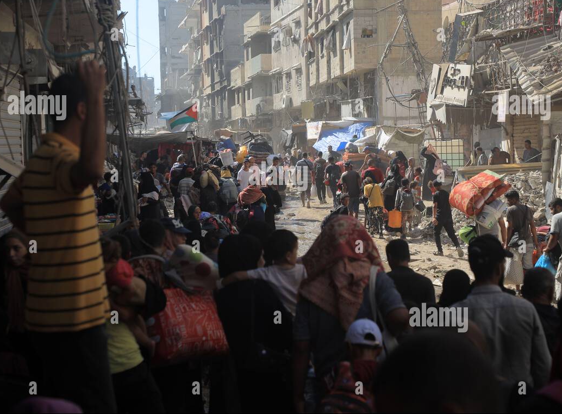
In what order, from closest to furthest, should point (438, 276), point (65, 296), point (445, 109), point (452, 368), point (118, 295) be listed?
point (452, 368) → point (65, 296) → point (118, 295) → point (438, 276) → point (445, 109)

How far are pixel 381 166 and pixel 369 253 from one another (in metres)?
19.3

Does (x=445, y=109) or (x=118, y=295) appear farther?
(x=445, y=109)

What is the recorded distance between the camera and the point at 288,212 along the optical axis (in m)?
20.8

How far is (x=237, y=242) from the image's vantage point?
4.09m

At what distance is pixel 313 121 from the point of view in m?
46.2

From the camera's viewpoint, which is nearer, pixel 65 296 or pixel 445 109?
pixel 65 296

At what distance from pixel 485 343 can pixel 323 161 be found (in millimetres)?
19984

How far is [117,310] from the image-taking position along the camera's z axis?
11.3 ft

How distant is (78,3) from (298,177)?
35.5ft

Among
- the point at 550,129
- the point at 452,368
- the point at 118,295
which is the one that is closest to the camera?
the point at 452,368

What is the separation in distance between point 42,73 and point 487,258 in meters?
8.57

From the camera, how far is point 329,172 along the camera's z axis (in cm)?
2142

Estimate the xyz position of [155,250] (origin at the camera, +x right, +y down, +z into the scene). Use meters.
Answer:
(-0.82, 0.28, 4.39)

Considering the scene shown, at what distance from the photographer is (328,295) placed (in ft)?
11.6

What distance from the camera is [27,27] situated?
44.5 ft

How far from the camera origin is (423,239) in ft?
50.9

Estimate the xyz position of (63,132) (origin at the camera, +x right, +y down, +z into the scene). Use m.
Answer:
(-0.86, -0.30, 2.68)

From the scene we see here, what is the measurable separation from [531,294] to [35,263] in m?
2.88

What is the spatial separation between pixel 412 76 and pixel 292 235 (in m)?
33.9

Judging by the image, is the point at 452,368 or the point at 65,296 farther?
the point at 65,296

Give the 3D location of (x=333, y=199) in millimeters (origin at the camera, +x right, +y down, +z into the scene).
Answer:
(1585, -212, 20271)

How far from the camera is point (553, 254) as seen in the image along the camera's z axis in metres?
8.83
